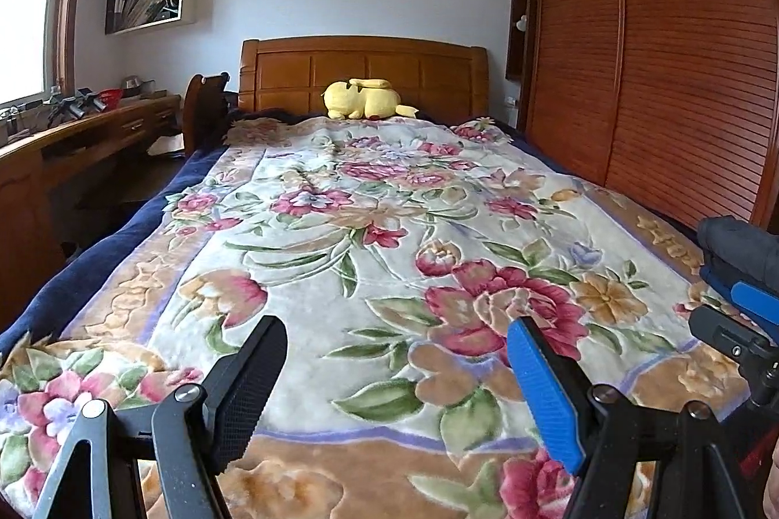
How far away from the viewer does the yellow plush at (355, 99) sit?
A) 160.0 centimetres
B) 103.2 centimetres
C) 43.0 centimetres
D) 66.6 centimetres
A) 160.0 centimetres
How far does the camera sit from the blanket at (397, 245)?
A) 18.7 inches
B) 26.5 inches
B) 26.5 inches
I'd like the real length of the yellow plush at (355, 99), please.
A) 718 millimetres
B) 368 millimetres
B) 368 millimetres
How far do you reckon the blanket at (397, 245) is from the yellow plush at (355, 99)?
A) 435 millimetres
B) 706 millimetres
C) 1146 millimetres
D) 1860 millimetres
C) 1146 millimetres
